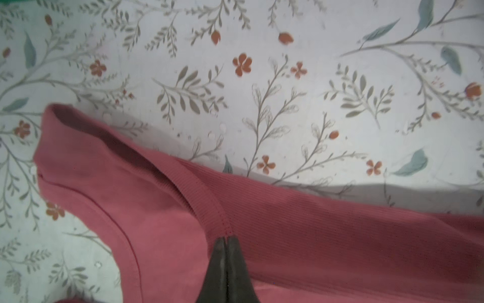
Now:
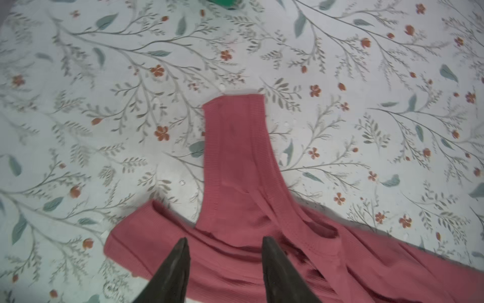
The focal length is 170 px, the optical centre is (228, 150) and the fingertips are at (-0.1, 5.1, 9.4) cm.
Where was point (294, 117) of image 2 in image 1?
[221, 119]
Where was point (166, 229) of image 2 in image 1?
out of view
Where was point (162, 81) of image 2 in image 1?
[32, 141]
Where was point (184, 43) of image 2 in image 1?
[41, 76]
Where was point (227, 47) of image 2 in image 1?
[96, 55]
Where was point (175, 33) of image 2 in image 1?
[25, 68]
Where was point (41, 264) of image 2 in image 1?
out of view
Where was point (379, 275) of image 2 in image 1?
out of view
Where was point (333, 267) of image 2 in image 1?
out of view
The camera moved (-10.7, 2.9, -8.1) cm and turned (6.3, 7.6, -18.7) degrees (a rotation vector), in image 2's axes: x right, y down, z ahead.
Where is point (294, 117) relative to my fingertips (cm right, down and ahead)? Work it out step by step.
Match in image 1: (221, 119)
Lens distortion: small
Without the rotation = (221, 119) rotated by (-6.3, -7.6, 18.7) degrees = (206, 133)
Parallax in x = 206 - 294 = -88 px
Pixels from centre = 206 - 228 = -22 px
Depth = (focal length · move right - pixels from centre · move ahead) / parallax = (170 · (-10.7) - (-22) · (-8.1)) / (-88) = (-1819 - 178.2) / (-88) = -1997.2 / (-88) = 22.7 cm
Right of the camera ≈ 9.0 cm
Down from the camera ≈ -4.1 cm
Offset = (right, down, depth) - fingertips = (9.0, -4.1, 22.7) - (-0.1, 5.1, 9.4) = (9.1, -9.2, 13.3) cm
Would closing now pinch that exact spot? no
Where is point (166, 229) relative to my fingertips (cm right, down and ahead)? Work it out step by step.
Match in image 1: out of view, so can't triangulate
Depth ≈ 18.5 cm
Right of the camera ≈ -6.6 cm
Down from the camera ≈ 8.1 cm
Offset = (right, down, depth) - fingertips = (-6.6, 8.1, 18.5) - (-0.1, 5.1, 9.4) = (-6.5, 3.0, 9.1) cm
Would closing now pinch that exact spot? no
